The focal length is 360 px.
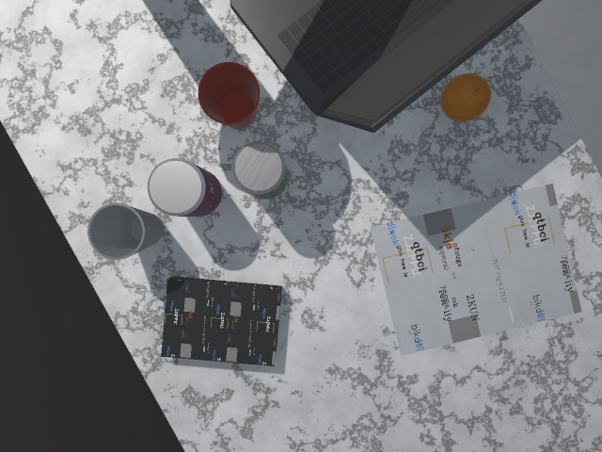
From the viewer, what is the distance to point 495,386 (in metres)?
0.581

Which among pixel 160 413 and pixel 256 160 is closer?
pixel 256 160

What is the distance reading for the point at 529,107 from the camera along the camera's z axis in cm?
57.2

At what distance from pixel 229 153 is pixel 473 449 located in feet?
2.003

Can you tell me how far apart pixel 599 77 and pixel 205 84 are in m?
1.342

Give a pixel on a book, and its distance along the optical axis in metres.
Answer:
(221, 321), 0.550 metres

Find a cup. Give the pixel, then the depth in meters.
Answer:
[122,231], 0.545 meters

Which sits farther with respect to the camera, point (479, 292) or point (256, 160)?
point (479, 292)

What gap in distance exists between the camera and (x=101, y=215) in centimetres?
48.4

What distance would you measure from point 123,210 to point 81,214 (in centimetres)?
11.0

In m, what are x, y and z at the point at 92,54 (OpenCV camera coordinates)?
(-0.323, -0.266, 0.565)

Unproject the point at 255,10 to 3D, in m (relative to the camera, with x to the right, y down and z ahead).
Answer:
(-0.069, -0.327, 0.554)

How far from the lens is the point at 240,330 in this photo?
1.806 feet

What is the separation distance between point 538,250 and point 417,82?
0.363 metres

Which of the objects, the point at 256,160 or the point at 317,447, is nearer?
the point at 256,160

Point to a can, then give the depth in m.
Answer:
(261, 169), 0.449 m

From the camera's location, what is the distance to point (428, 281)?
0.576m

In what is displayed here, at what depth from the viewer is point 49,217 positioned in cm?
79.3

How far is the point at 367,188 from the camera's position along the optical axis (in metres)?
0.573

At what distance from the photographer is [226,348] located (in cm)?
55.1
